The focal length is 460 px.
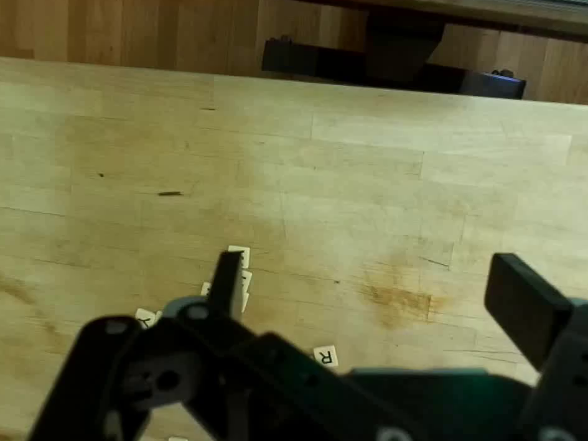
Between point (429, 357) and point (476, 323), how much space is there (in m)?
0.048

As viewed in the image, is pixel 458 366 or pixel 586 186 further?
pixel 458 366

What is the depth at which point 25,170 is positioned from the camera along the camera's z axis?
422 millimetres

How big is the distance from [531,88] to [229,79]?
935 millimetres

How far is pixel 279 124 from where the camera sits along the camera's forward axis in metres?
0.378

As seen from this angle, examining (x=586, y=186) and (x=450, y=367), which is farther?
(x=450, y=367)

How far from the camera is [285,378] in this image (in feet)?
0.278

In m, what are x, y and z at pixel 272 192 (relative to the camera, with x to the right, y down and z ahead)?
(-0.018, -0.024, 0.387)

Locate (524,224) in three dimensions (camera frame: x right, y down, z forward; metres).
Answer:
(0.178, 0.003, 0.361)

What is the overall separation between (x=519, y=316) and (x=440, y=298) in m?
0.246

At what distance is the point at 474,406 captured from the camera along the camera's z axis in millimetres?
87

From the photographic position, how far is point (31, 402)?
460 millimetres

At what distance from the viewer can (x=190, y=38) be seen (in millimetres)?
1198

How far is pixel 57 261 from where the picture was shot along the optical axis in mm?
430

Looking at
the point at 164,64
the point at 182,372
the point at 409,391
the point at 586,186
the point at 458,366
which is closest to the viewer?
the point at 409,391

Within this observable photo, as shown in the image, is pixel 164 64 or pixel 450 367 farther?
pixel 164 64

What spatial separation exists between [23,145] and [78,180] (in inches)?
2.48

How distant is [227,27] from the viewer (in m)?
1.177

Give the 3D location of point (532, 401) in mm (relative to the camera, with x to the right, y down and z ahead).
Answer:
(40, 30, 78)

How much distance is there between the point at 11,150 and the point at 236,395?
1.398 ft

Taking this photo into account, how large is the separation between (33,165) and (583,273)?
0.480m

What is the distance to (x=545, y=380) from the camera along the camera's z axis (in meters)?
0.085

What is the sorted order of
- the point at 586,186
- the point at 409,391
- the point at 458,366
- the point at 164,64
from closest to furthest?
the point at 409,391
the point at 586,186
the point at 458,366
the point at 164,64
